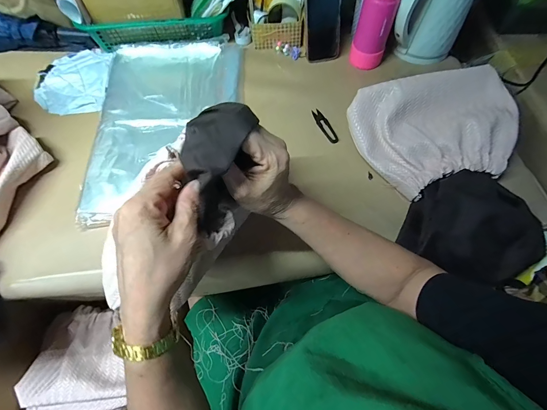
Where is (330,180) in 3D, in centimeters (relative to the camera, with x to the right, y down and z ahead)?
(11.5, -5.0, 56.7)

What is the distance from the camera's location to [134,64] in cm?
68.3

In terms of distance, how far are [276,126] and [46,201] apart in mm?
469

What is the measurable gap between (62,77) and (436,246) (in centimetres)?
87.1

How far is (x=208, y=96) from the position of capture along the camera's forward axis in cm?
62.6

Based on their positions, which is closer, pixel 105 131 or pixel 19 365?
pixel 105 131

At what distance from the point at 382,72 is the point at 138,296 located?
730mm

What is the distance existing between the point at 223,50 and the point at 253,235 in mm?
487

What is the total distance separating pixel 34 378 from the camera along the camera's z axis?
606mm

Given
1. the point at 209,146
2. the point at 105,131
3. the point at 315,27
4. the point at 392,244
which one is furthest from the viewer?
the point at 315,27

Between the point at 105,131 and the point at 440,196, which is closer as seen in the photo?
the point at 440,196

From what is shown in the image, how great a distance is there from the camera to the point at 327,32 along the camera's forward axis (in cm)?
64.8

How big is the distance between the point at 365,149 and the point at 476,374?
0.409m

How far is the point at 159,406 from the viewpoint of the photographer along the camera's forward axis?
0.789ft

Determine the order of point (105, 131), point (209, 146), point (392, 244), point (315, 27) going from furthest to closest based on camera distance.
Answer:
point (315, 27) > point (105, 131) > point (392, 244) > point (209, 146)

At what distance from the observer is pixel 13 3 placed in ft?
2.127

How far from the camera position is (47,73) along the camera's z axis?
2.243ft

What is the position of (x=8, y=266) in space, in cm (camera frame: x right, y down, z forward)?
(-43.3, 10.1, 47.4)

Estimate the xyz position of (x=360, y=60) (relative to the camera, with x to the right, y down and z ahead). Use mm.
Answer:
(208, -343, 675)

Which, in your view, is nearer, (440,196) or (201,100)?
(440,196)

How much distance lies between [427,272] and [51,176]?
67.7cm

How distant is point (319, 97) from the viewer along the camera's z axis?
2.103 feet

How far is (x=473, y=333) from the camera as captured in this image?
0.930 ft
